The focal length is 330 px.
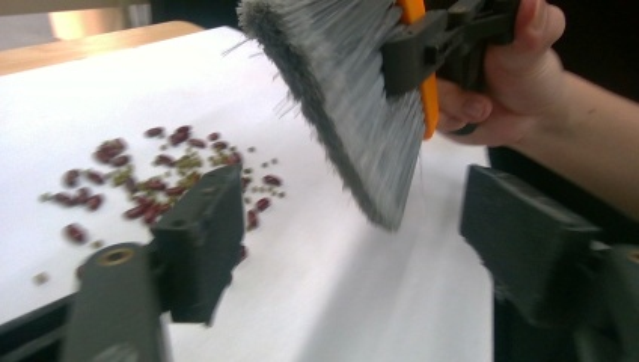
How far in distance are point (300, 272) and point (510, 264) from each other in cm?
16.8

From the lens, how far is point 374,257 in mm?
255

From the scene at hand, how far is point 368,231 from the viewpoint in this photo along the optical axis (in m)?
0.276

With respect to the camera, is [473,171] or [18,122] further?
[18,122]

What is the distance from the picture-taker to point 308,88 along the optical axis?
0.328 ft

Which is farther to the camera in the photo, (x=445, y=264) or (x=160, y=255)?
(x=445, y=264)

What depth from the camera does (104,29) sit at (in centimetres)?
156.4

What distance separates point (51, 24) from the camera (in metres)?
1.634

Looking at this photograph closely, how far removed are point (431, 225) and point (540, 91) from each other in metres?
0.141

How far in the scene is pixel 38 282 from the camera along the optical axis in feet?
0.604

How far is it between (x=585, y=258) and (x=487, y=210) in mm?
25

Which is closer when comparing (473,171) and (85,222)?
(473,171)

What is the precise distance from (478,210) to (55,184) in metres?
0.282

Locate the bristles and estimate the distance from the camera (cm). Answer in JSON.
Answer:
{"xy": [347, 98], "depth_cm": 11.2}

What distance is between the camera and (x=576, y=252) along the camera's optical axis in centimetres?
6.6

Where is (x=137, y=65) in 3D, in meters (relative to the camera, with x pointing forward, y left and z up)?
(0.411, 0.230, 0.146)

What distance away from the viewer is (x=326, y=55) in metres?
0.098

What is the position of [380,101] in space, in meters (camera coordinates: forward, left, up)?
(0.133, -0.025, 0.032)
